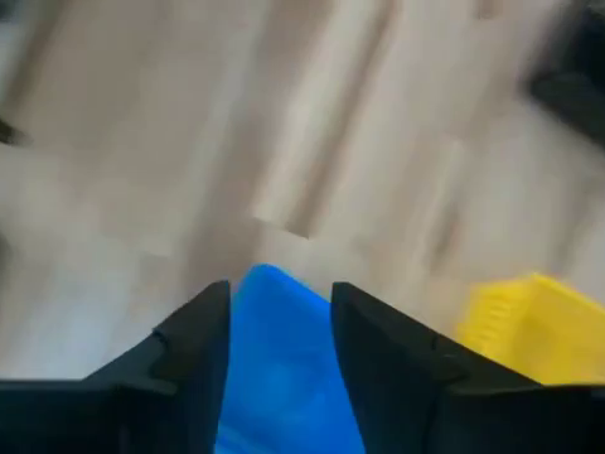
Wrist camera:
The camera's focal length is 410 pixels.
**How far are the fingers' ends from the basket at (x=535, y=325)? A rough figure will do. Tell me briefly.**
Distance from the fingertips to the basket at (x=535, y=325): 30 centimeters.

